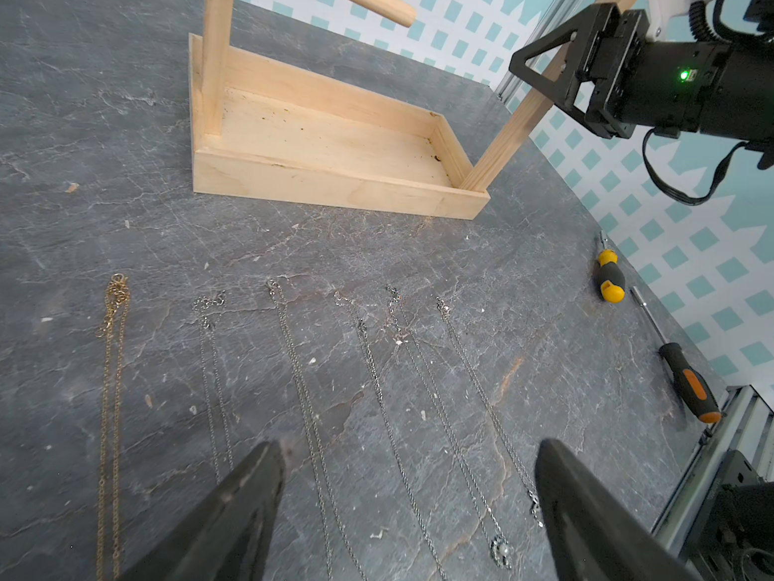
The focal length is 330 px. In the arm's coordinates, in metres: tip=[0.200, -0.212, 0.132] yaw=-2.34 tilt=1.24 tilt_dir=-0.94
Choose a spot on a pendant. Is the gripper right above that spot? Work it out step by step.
Pendant: at (502, 554)
Spot straight below the gripper: (300, 523)
Error right in the picture ≈ 0.135 m
Error up in the picture ≈ -0.009 m
Picture right, in the arm's axes = (cos(yaw), sin(yaw)) = (cos(-2.34), sin(-2.34)) = (-0.696, -0.718)
Picture up, in the arm's axes = (-sin(yaw), cos(yaw)) = (0.718, -0.696)
Move = error right × picture right + error up × picture up = 0.135 × (-0.696, -0.718) + (-0.009) × (0.718, -0.696) = (-0.100, -0.091) m
Target = tip + move = (0.200, -0.212) + (-0.100, -0.091) = (0.100, -0.303) m
Distance to move = √((-0.100)² + (-0.091)²) = 0.135 m
Lined up (within 0.02 m)? 0.135 ≥ 0.02, so no
